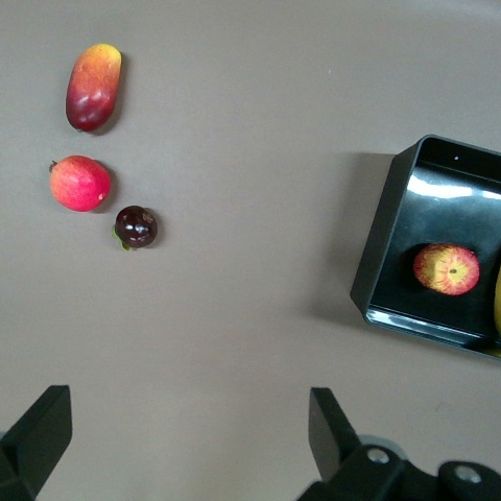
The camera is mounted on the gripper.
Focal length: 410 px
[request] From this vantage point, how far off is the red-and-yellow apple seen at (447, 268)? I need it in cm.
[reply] 52.7 centimetres
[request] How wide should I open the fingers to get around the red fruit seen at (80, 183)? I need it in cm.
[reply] 8.0 centimetres
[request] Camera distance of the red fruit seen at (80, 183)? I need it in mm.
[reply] 543 millimetres
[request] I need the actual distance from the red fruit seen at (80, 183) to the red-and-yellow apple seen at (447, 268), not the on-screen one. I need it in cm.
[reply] 49.9 centimetres
